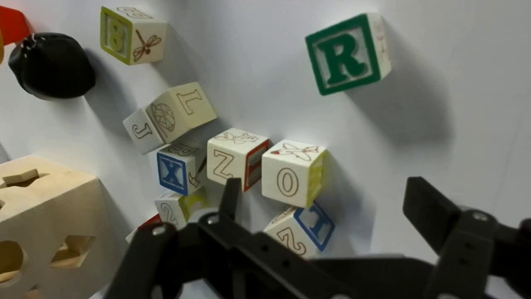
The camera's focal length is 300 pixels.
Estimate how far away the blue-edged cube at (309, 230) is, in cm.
18.9
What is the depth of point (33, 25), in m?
0.306
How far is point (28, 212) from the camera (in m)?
0.289
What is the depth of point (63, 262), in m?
0.340
